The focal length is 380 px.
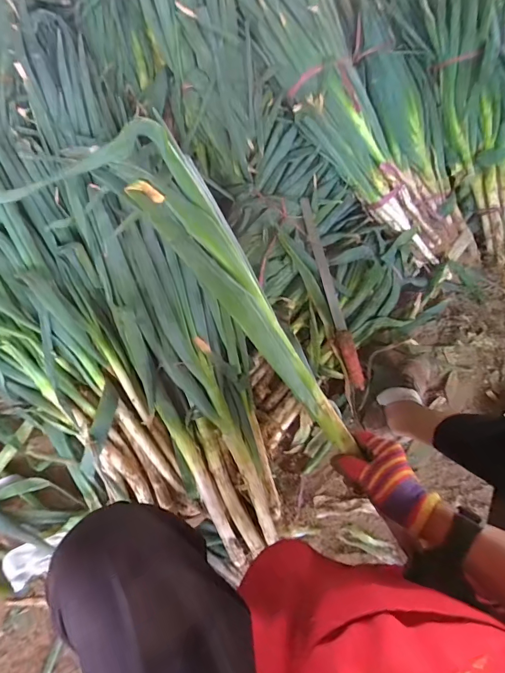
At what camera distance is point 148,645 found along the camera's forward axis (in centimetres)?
28.6

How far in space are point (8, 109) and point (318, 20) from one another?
0.710 meters

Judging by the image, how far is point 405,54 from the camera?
1026 mm

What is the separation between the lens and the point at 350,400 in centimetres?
85.5

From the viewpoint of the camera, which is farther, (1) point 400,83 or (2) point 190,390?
(1) point 400,83

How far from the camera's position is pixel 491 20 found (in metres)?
0.945

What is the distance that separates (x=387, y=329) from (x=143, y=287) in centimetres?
60.4

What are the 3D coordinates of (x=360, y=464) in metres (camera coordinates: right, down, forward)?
(0.131, 0.155, 0.458)

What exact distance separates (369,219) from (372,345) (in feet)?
1.144

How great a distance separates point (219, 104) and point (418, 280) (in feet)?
2.174

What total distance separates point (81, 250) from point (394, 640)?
762 millimetres

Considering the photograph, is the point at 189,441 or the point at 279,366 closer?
the point at 279,366

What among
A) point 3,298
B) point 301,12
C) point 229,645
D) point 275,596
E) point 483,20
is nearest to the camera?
point 229,645

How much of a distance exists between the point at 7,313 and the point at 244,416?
1.572 feet

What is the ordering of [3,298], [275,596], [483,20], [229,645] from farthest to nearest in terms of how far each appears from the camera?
[483,20] → [3,298] → [275,596] → [229,645]

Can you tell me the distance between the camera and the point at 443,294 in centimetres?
101.5

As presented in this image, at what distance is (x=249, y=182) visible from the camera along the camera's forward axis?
946 millimetres

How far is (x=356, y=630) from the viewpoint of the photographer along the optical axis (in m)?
0.326

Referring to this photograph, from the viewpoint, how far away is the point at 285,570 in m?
0.487

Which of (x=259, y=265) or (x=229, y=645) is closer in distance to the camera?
(x=229, y=645)

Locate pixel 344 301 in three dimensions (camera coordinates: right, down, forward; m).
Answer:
(0.216, -0.082, 0.892)

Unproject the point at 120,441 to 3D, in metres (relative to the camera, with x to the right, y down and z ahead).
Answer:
(-0.250, 0.199, 0.724)

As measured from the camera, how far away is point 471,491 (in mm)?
788
